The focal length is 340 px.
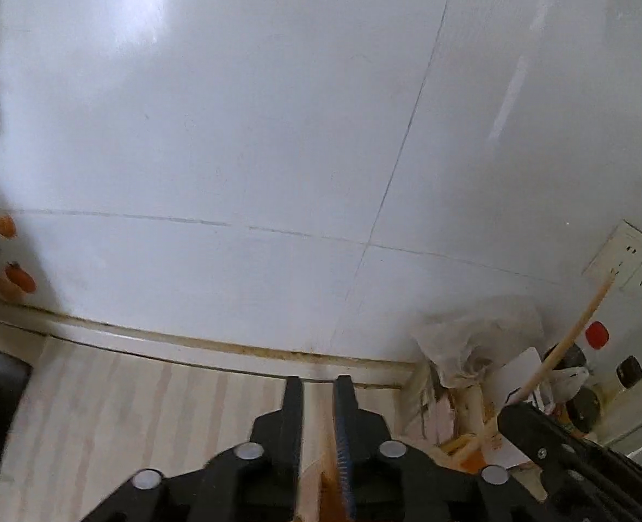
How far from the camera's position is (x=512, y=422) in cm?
13.8

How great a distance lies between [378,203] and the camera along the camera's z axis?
0.833 ft

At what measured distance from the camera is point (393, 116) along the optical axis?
20.5 centimetres

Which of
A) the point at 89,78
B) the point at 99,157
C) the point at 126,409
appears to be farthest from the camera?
the point at 126,409

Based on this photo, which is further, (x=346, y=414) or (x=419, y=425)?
(x=419, y=425)

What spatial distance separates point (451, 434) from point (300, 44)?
356 mm

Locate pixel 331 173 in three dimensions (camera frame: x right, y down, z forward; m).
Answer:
(0.008, -0.064, 0.238)

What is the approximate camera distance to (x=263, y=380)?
413 mm

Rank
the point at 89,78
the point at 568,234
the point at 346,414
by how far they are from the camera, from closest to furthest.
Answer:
the point at 346,414, the point at 89,78, the point at 568,234

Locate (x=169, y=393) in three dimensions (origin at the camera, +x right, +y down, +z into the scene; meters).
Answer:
(-0.196, 0.167, 0.368)

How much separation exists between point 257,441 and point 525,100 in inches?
10.07

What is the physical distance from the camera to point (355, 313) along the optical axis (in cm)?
34.8

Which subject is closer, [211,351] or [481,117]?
[481,117]

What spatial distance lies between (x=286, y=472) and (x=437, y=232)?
0.243 meters

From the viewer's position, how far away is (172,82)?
0.601ft

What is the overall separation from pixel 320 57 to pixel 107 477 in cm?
45.7

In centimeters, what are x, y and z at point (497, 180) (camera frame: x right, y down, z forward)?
(14.0, -6.7, 23.2)

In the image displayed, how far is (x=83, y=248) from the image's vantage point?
0.281 metres

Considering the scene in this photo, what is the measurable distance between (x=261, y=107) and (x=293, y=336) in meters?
0.261

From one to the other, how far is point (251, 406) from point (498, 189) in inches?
14.39

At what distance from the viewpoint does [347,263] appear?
29.9 cm

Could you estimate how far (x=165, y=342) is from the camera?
37.9cm

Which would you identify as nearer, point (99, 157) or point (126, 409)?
point (99, 157)
